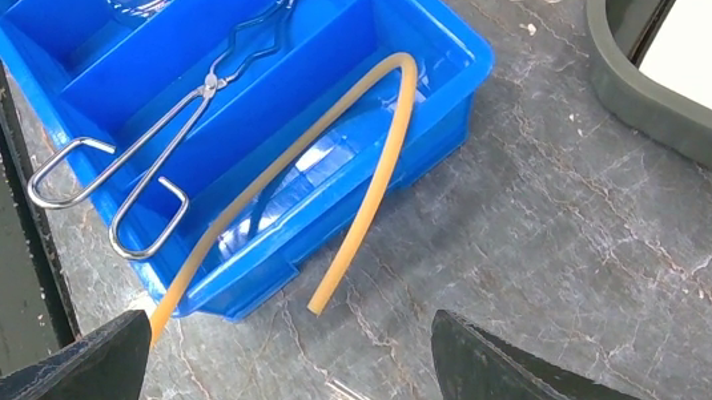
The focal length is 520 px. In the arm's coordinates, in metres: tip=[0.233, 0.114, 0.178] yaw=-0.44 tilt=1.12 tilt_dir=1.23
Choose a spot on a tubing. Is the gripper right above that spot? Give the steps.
Tubing: at (399, 60)
Spot straight below the gripper: (349, 359)
Error right in the picture ≈ 0.039 m
Error up in the picture ≈ 0.153 m
Picture right, in the arm's axes = (cos(yaw), sin(yaw)) = (cos(-0.44), sin(-0.44)) = (0.905, -0.426)
Picture up, in the arm's axes = (-sin(yaw), cos(yaw)) = (0.426, 0.905)
Move = error right * picture right + error up * picture up = 0.039 * (0.905, -0.426) + 0.153 * (0.426, 0.905) = (0.100, 0.122) m
New position = tip + move = (0.233, 0.114) + (0.100, 0.122) = (0.333, 0.236) m
Distance to move = sqrt(0.100^2 + 0.122^2) = 0.158 m
Lined up (within 0.02 m)? 0.158 >= 0.02, so no
